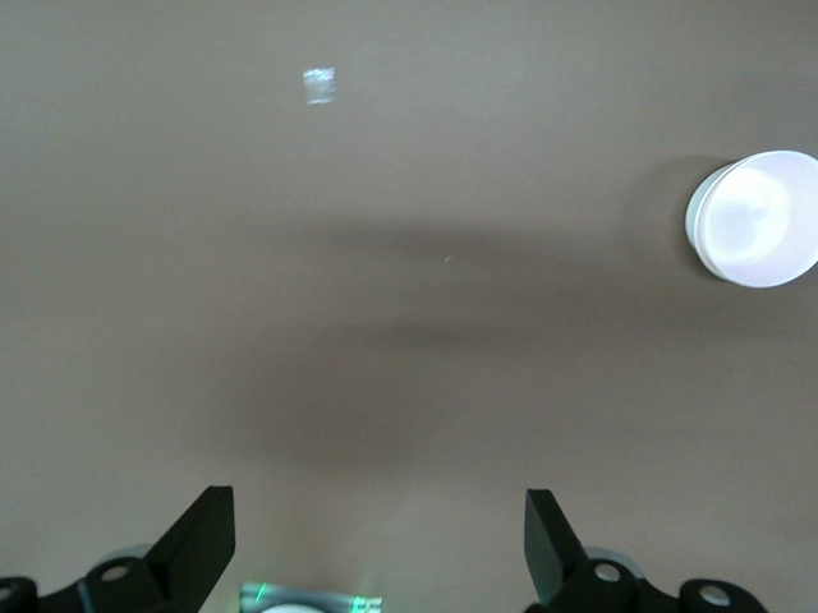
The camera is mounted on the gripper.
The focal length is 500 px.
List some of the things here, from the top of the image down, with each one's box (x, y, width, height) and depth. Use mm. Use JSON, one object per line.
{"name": "clear tape piece", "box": [303, 68, 33, 37], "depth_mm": 468}
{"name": "white plastic cup", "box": [685, 151, 133, 136], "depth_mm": 475}

